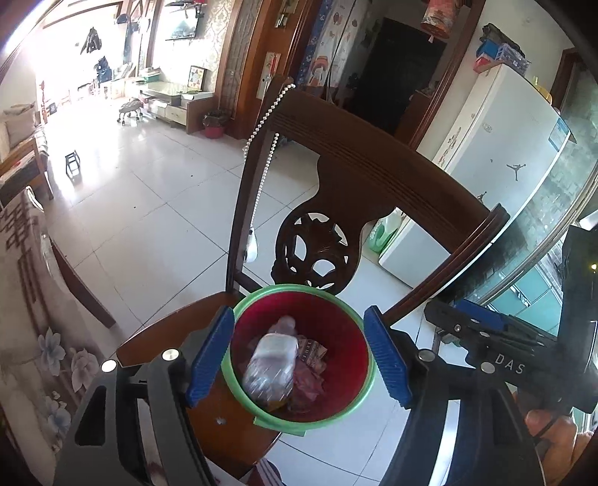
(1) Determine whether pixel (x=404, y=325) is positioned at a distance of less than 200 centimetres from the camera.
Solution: yes
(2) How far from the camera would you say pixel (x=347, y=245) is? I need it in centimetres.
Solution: Around 36.8 centimetres.
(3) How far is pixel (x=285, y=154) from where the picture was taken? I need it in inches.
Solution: 83.1 inches from the camera.
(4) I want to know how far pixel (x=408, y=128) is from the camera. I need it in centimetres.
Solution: That's 205.0 centimetres.
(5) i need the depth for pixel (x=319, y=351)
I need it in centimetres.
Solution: Looks like 46.0 centimetres.
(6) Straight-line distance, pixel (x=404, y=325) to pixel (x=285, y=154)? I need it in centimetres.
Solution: Looks like 182.3 centimetres.
